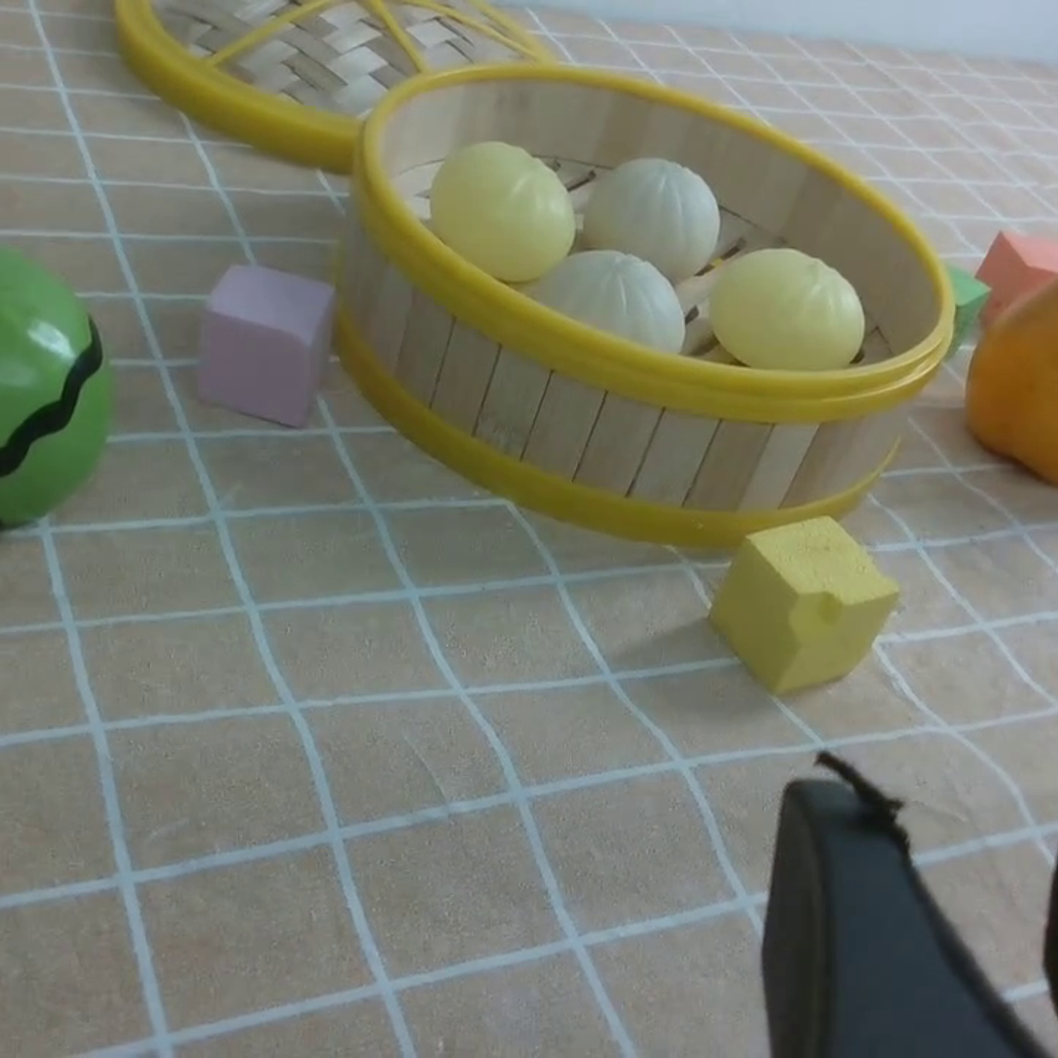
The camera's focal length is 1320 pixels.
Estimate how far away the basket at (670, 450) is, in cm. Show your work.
True size ≈ 19.4 cm
Opposite edges: (350, 212), (908, 405)
Size in the image = √((908 - 350)² + (405 - 212)²) = 590 px
Distance = focal length · true size / size in the image = 1320 · 19.4 / 590 = 43.4 cm
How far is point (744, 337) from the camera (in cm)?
45.0
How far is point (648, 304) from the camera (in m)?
0.426
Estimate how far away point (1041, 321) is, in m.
0.492
